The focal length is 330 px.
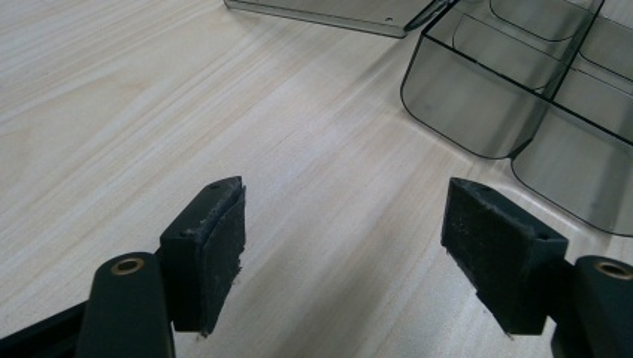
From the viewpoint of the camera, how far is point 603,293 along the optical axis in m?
0.054

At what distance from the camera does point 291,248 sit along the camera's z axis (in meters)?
0.131

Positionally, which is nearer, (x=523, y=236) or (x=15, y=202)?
(x=523, y=236)

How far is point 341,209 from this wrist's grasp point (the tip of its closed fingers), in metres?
0.028

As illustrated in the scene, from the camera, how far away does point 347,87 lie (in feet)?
0.582

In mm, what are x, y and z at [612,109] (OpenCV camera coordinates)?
(169, -40, 184)

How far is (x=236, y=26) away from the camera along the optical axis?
0.195 metres

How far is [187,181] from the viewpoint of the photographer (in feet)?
0.467

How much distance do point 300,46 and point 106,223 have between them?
0.446 ft

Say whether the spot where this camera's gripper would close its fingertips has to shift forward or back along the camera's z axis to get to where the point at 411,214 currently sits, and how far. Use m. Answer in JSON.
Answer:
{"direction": "forward", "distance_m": 0.030}

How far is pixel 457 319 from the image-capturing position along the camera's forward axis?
0.402 feet

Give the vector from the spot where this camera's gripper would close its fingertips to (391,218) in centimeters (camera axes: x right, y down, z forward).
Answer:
(2.3, 1.0, 2.8)

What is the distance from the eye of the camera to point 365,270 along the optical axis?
0.129 metres

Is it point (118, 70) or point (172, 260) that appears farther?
point (118, 70)

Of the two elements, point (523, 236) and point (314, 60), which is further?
point (314, 60)

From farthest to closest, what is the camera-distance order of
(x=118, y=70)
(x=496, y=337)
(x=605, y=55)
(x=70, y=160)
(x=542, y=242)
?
(x=605, y=55)
(x=118, y=70)
(x=70, y=160)
(x=496, y=337)
(x=542, y=242)

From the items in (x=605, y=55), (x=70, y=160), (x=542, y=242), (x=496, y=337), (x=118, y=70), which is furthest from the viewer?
(x=605, y=55)

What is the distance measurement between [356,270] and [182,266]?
7.7 cm

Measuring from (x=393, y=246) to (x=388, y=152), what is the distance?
0.155 ft

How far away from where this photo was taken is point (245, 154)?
0.151 m

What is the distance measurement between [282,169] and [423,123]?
7.8 centimetres

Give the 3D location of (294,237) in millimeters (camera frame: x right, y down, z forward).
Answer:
(-9, 24, 133)

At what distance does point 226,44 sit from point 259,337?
15.6cm

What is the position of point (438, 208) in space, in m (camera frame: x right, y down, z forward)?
(0.055, 0.013, 0.145)

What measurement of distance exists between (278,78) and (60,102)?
0.108 m

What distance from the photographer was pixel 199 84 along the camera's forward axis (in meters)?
0.170

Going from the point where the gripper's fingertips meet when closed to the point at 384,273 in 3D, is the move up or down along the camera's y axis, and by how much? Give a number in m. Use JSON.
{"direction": "down", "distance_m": 0.030}
